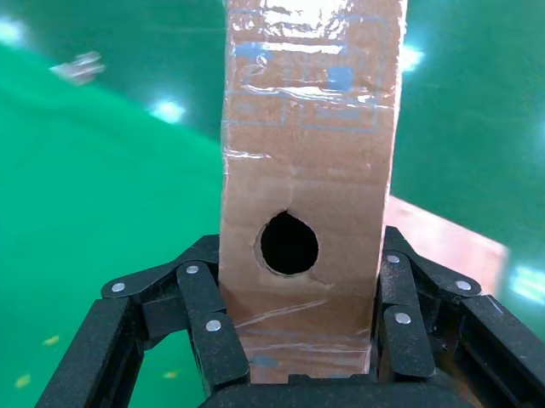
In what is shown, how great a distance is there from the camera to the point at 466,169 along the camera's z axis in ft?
1.90

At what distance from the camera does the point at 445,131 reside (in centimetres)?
59.3

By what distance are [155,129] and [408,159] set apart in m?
0.40

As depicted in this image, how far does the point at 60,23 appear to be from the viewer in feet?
2.07

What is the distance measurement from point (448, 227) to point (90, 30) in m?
0.66

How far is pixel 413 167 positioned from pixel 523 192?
0.583 ft

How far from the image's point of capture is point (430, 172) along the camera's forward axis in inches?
22.74

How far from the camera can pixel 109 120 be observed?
58.7 centimetres

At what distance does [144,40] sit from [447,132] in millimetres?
521

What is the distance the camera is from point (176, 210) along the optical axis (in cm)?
55.3

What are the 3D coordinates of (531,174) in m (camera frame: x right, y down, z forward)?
(0.414, -0.047, 0.574)

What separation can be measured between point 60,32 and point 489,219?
0.75 meters

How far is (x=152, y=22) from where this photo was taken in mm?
632

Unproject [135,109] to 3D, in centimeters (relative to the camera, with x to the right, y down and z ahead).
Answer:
(-21.5, -14.9, 59.2)

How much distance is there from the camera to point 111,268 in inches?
20.73

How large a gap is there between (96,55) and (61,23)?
0.291 feet

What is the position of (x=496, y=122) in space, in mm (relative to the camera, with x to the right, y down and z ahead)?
(369, -134, 595)

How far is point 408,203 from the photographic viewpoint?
1.846 ft
